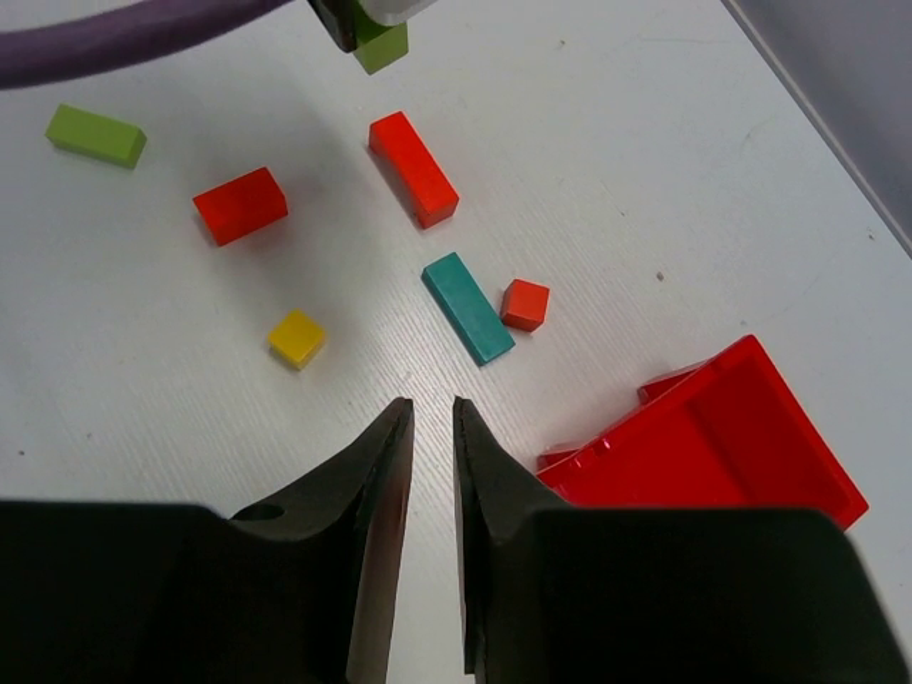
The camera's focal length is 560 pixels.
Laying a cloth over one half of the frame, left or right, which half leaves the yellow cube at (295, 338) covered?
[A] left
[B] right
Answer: A
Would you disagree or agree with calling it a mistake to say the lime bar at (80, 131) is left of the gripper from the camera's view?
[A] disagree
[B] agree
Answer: A
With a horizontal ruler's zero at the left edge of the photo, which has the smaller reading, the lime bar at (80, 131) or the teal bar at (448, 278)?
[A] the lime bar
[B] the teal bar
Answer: A
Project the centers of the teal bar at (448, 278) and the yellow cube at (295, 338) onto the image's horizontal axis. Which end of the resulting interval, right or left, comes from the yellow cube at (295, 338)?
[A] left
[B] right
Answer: A
